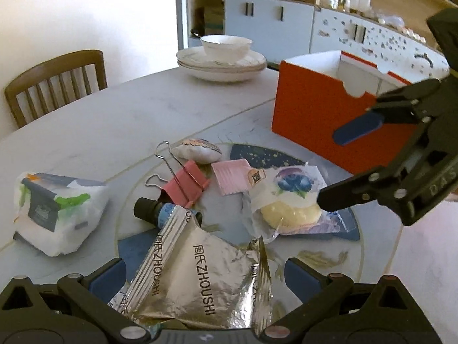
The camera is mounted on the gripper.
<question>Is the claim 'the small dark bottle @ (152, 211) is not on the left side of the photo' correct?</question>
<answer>no</answer>
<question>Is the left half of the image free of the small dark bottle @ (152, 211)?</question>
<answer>no</answer>
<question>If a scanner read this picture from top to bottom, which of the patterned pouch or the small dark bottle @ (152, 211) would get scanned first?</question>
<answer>the patterned pouch</answer>
